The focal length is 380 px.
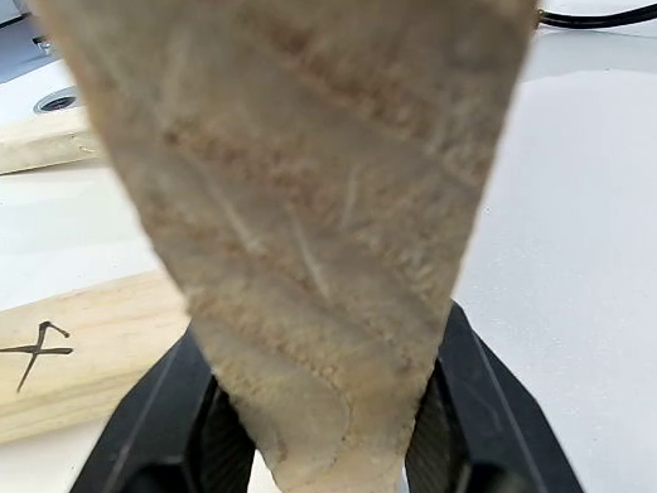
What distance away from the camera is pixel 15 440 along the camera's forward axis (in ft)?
0.435

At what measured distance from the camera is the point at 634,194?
174mm

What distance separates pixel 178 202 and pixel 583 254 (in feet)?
0.532

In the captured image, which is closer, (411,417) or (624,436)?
(411,417)

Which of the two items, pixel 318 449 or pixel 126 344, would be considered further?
pixel 126 344

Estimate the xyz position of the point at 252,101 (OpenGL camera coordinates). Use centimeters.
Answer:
(-0.8, 1.6, -4.3)

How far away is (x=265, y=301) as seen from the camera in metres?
0.053

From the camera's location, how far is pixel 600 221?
0.165m

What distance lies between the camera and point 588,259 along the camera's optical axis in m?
0.152

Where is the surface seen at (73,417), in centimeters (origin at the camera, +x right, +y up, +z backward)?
(-8.1, -5.5, -12.4)

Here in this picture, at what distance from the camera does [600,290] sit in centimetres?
14.0

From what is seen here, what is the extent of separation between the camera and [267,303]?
53mm

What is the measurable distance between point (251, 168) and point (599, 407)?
0.414 feet

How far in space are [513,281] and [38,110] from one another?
42.3 centimetres

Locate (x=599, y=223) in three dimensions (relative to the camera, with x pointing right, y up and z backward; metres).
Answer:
(0.118, 0.010, -0.164)

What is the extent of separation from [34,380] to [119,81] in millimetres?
120

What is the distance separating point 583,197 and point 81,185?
0.292 metres

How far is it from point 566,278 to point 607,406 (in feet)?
0.166

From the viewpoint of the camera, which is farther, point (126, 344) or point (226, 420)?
point (126, 344)

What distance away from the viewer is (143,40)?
0.040 m

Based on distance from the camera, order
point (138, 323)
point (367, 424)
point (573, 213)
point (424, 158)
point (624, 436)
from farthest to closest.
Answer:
point (573, 213) > point (138, 323) > point (624, 436) > point (367, 424) > point (424, 158)

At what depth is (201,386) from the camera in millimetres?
63

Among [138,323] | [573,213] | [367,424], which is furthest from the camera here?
[573,213]
